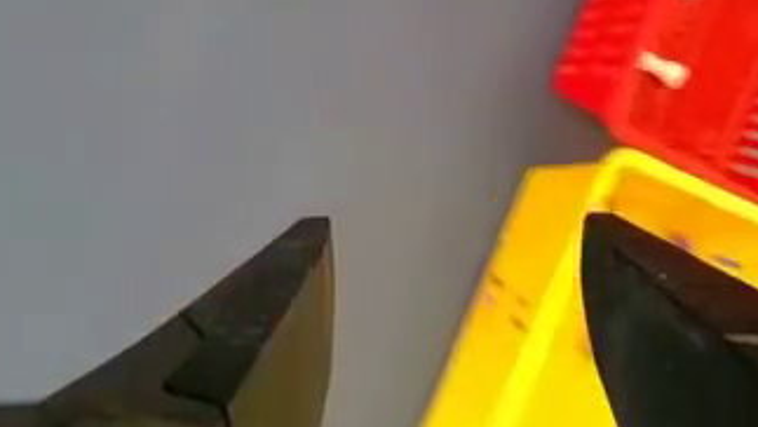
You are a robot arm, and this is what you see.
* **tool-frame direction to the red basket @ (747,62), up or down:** down
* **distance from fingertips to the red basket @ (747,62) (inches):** 9.4
